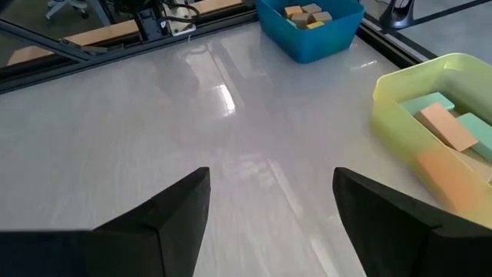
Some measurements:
Input: Is the hand placed to the left of the orange brick at 436,118?
Output: Yep
Input: To place the blue block at 475,125 at the yellow bin at 455,75, would a person move it down or up in the picture?
Output: up
Input: Give the sideways direction in the photo in which the yellow bin at 455,75 must be moved to align with the gripper.
Output: left
Input: Is the robot hand farther left than the blue block at 475,125?
Output: Yep
